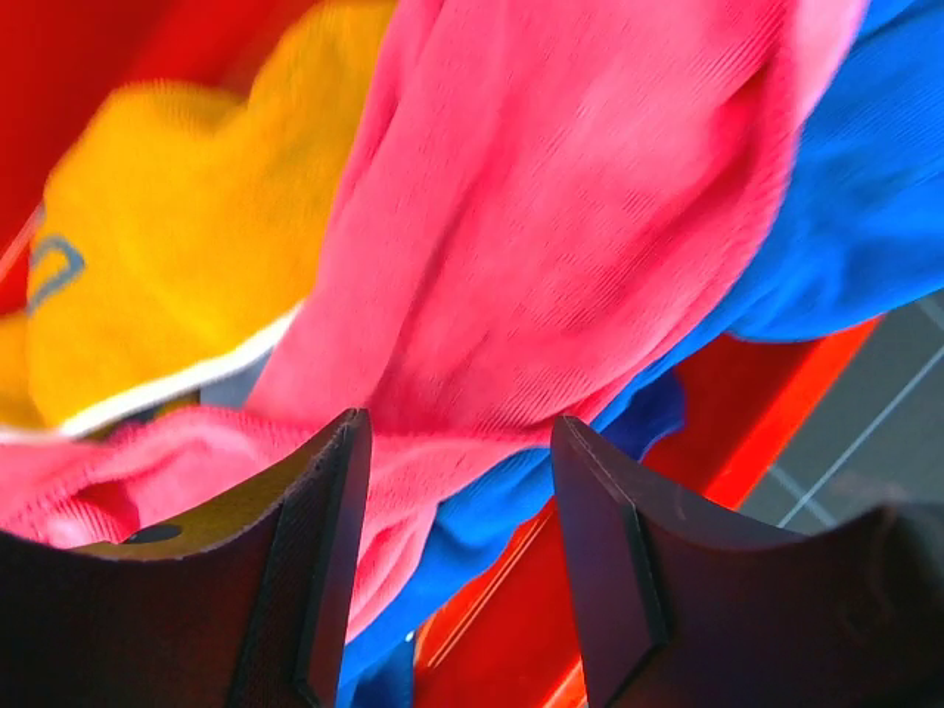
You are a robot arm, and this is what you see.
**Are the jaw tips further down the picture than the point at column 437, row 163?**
Yes.

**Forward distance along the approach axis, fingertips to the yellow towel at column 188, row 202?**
0.071 m.

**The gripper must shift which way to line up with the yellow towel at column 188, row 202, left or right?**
Left.

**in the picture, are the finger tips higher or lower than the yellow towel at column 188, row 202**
Lower.

